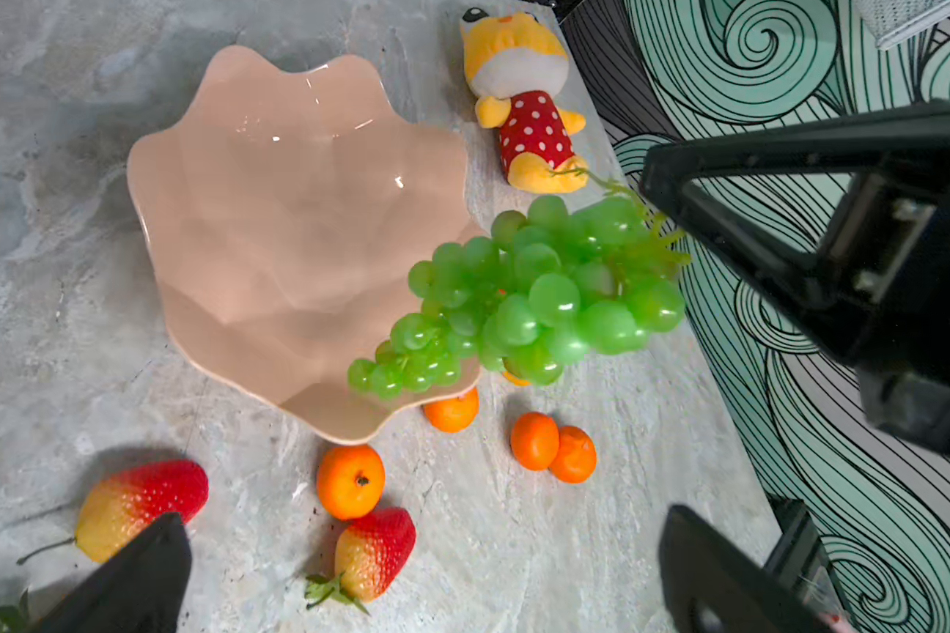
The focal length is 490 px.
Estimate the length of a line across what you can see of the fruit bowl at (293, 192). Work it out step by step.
Real span ~ 22.4 cm
Edges: (303, 72), (303, 421)
Span in pixels = 421 - 72 = 349 px
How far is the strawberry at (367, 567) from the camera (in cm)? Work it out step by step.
Real span ~ 3.9 cm
Edges: (336, 543), (390, 584)
Span in pixels = sqrt((390 - 336)**2 + (584 - 543)**2) = 68 px
Distance = focal length * real span / span in pixels = 490 * 3.9 / 68 = 28.1 cm
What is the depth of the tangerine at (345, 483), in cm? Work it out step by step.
Real span ~ 4.2 cm
Edges: (316, 483), (384, 483)
Span in pixels = 384 - 316 = 68 px
Distance = focal length * real span / span in pixels = 490 * 4.2 / 68 = 30.3 cm
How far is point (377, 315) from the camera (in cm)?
36.5
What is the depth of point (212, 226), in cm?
31.4
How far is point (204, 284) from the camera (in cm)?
28.9
